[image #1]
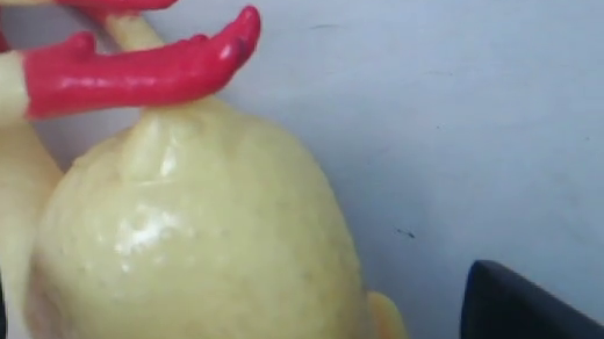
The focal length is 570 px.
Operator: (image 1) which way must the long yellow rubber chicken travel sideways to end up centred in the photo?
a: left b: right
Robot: b: right
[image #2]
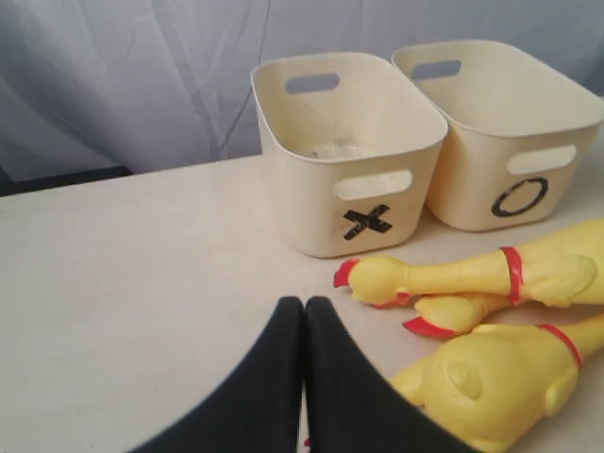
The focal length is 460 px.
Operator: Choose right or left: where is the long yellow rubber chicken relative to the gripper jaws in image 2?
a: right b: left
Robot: a: right
